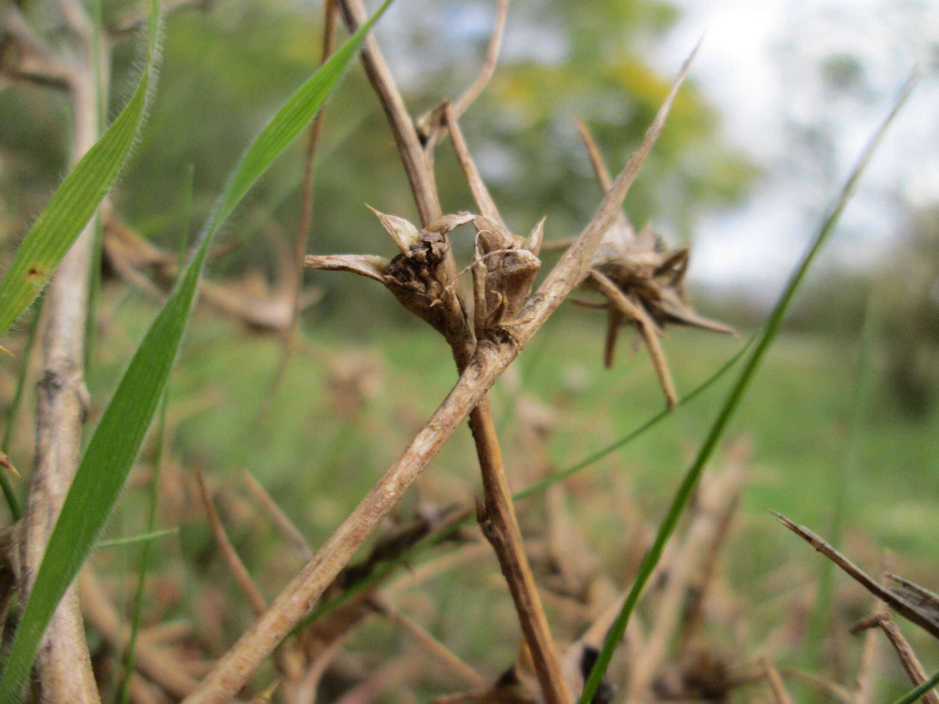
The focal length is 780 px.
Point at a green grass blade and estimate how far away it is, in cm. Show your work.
Location: (517, 496)
Edge pixels: (287, 635), (753, 339)
Apparent size = √((753 - 287)² + (635 - 339)²) = 552 px
Actual size ≈ 5.3 cm
Depth = focal length × actual size / apparent size = 780 × 5.3 / 552 = 7.5 cm
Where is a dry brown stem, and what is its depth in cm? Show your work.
Location: (230, 551)
Edge pixels: (196, 470), (260, 613)
Apparent size = √((260 - 196)² + (613 - 470)²) = 157 px
Actual size ≈ 1.8 cm
Depth = focal length × actual size / apparent size = 780 × 1.8 / 157 = 8.9 cm
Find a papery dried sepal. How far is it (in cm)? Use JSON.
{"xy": [350, 264], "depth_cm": 5.7}
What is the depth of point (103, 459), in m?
0.051
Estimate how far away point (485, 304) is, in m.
0.060
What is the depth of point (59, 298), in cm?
8.0
